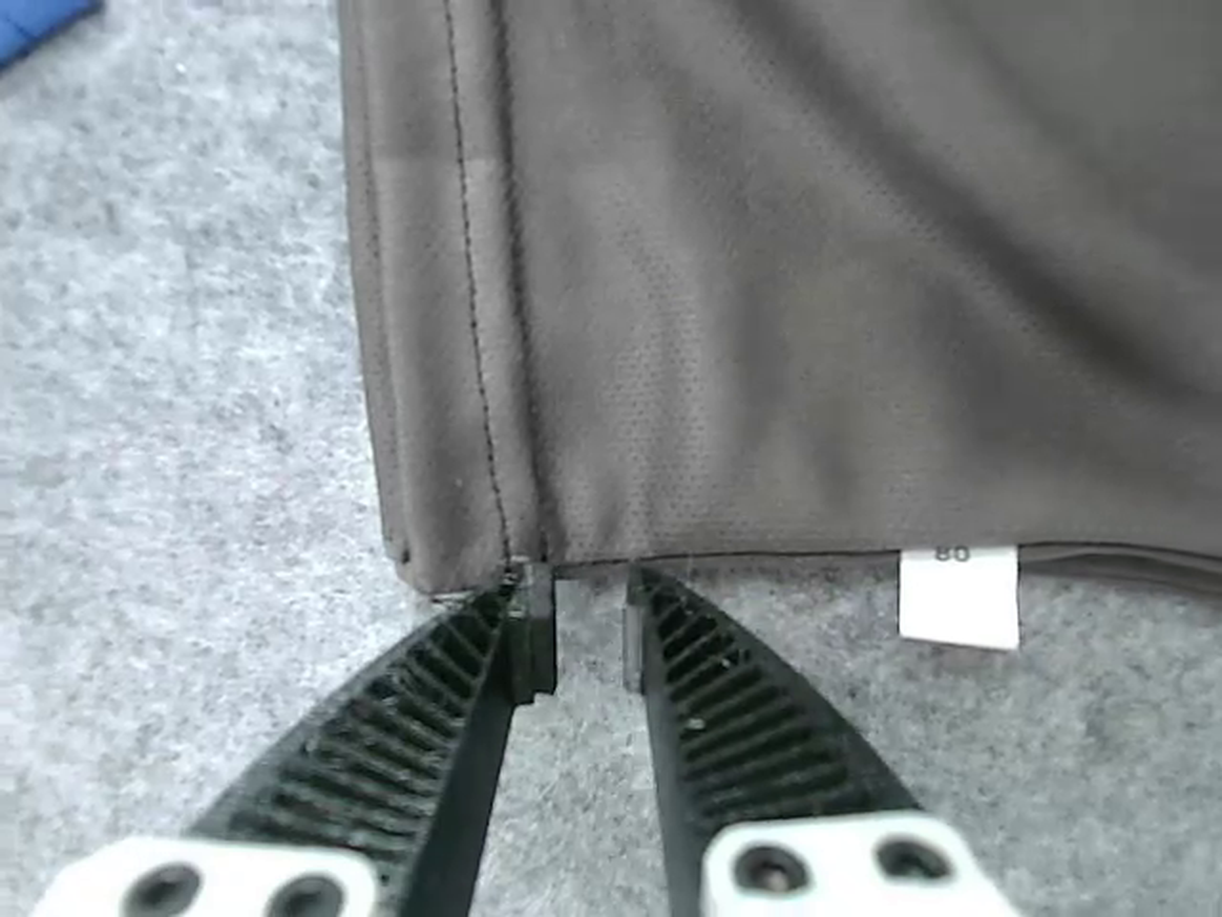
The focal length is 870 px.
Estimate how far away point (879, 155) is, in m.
0.121
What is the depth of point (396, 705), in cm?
9.7
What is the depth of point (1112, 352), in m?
0.124
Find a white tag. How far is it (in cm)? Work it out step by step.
Position in the image: (957, 591)
Endpoints: (900, 597), (1016, 597)
Span in pixels = 1016 - 900 = 116 px
Actual span ≈ 1.7 cm
Distance from the camera = focal length · actual span / span in pixels = 870 · 1.7 / 116 = 12.8 cm
